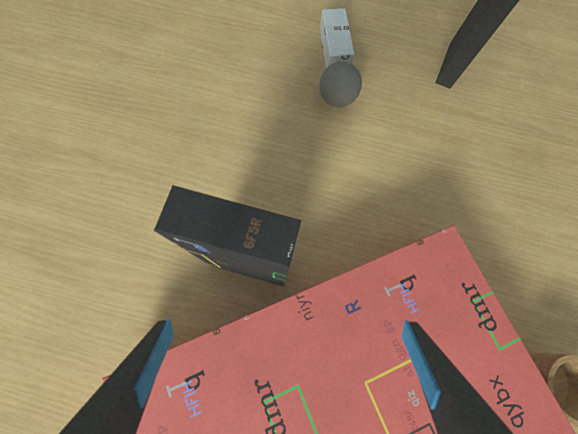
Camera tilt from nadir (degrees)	16
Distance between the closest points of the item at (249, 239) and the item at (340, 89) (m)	0.149
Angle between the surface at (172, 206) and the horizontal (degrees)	0
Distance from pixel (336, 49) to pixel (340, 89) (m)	0.053
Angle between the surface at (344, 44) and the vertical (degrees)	90
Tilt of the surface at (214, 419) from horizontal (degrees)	0
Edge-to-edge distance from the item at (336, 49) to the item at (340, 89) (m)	0.011
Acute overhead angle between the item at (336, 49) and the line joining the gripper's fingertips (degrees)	84
